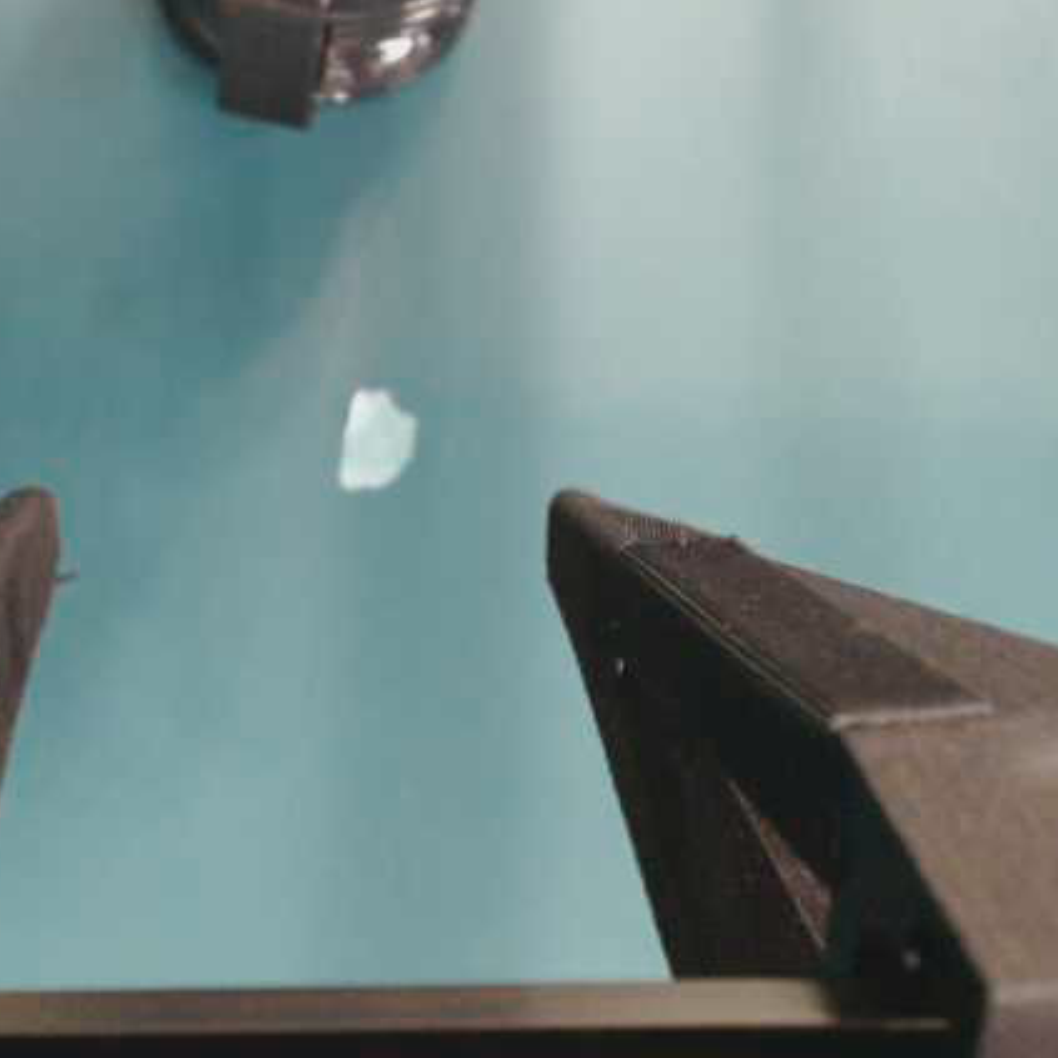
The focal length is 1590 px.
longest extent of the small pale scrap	1.8 centimeters
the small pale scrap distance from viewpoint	27.7 centimeters
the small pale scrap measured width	1.3 centimeters
